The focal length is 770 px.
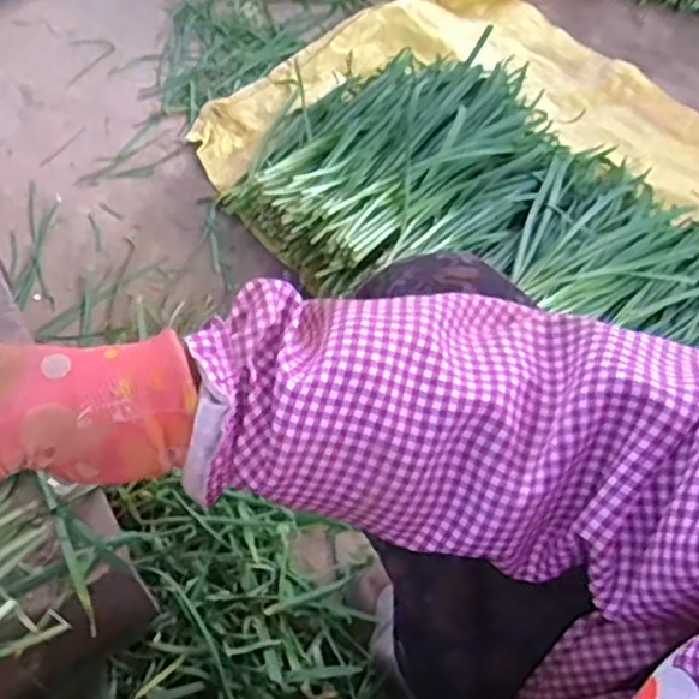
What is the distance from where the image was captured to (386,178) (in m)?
0.845

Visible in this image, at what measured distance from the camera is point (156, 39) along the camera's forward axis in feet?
3.554

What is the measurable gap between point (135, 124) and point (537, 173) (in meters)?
0.511

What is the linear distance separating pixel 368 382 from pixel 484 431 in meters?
0.055

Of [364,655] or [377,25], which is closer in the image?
[364,655]

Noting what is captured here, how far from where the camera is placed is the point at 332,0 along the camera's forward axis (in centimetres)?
115.6

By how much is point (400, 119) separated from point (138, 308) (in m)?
0.359

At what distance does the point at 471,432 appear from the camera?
0.335m

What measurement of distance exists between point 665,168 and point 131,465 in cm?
92.1

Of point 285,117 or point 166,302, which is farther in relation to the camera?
point 285,117

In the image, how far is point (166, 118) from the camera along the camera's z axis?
100.9 cm

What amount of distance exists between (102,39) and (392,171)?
0.519 m

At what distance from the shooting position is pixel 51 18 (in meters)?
1.077

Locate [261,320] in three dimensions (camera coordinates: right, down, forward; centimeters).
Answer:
(-3.9, -1.2, 32.4)

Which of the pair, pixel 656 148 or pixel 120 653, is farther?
pixel 656 148

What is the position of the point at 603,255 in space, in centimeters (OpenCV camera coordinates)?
(24.6, -9.2, 80.9)

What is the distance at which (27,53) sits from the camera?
104.6 cm

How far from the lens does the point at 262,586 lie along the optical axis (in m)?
0.675

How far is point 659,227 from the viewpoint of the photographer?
89.1 centimetres

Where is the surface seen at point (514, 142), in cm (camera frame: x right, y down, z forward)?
(18.0, -23.4, 91.4)

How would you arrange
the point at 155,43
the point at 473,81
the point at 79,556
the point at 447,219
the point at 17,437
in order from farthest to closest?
the point at 155,43
the point at 473,81
the point at 447,219
the point at 79,556
the point at 17,437

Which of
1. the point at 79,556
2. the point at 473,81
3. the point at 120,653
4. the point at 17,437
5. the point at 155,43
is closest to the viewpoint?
the point at 17,437

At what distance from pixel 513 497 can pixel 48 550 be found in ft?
1.053
